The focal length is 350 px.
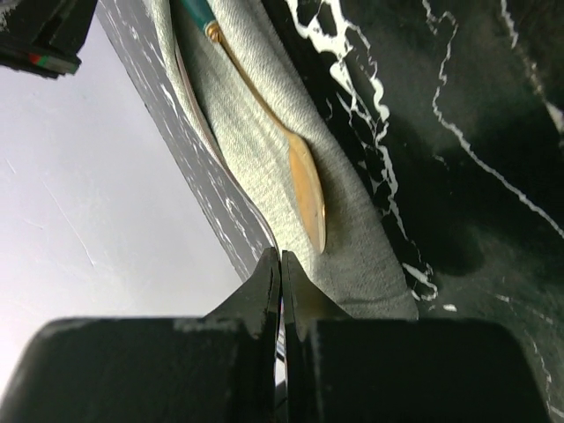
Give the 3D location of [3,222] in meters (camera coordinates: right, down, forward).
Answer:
(-0.480, 0.012, 0.580)

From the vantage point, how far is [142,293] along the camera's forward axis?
63.6 cm

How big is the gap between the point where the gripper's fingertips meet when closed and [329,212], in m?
0.035

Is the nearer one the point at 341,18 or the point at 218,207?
the point at 341,18

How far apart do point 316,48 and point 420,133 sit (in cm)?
5.0

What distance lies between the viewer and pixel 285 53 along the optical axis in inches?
5.16

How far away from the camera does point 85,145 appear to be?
624mm

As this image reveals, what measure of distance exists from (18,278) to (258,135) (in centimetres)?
63.4

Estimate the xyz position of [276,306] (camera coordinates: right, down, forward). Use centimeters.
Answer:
(-0.2, 2.4, 9.1)

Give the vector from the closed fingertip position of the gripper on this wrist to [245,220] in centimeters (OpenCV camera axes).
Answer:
(-3.9, -1.4, 20.6)

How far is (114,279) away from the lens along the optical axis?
623mm

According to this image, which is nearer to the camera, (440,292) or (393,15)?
(393,15)

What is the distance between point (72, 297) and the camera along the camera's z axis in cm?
60.2

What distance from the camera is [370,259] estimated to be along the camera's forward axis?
4.85 inches

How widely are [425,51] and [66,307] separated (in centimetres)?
69.2

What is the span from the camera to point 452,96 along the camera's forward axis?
0.084 metres

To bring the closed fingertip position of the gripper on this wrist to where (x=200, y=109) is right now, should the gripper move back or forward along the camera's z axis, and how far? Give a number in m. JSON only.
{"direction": "forward", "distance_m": 0.022}

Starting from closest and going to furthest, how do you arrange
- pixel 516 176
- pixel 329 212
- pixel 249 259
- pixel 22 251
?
pixel 516 176, pixel 329 212, pixel 249 259, pixel 22 251

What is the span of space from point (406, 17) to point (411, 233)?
70 mm

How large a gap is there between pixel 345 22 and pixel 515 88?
0.054m

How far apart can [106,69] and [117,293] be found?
0.420 meters

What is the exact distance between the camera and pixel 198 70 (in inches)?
6.38

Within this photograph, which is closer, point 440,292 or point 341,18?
point 341,18

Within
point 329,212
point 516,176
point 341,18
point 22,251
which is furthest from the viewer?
point 22,251

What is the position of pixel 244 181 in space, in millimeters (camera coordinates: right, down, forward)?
(-20, -16, 171)

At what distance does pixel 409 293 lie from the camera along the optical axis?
13.2 cm

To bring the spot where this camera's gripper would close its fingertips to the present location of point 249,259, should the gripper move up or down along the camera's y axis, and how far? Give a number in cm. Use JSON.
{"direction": "down", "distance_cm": 3.7}
